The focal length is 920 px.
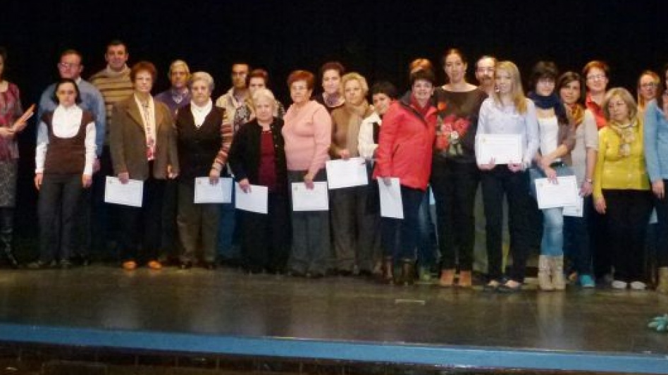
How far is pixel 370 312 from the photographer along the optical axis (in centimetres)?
425

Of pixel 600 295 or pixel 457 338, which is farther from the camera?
pixel 600 295

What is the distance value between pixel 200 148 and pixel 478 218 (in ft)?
6.02

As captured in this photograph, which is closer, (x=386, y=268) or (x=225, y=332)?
(x=225, y=332)

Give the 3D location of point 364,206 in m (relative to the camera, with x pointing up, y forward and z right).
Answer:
(-0.12, 5.81, 0.19)

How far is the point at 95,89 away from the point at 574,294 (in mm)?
3414

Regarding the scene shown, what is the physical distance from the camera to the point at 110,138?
238 inches

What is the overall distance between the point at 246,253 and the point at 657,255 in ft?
8.27

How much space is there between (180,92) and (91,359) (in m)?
3.16

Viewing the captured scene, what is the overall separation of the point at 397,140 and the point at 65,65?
232cm

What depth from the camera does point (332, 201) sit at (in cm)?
580

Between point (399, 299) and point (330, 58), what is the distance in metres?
3.17

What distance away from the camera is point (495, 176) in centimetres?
527

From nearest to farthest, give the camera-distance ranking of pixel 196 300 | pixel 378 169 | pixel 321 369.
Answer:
pixel 321 369 < pixel 196 300 < pixel 378 169

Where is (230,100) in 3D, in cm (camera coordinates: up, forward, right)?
(62, 657, -74)

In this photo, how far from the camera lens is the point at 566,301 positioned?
482cm

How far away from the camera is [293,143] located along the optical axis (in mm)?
5782

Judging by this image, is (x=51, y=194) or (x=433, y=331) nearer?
(x=433, y=331)

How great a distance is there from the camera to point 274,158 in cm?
582

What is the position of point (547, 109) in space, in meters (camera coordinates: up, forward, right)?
(0.46, 5.39, 1.25)

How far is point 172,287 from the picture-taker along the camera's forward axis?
16.8 ft

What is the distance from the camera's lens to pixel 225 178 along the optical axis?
19.6 ft

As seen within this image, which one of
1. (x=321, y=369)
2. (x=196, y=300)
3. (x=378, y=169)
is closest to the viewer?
(x=321, y=369)
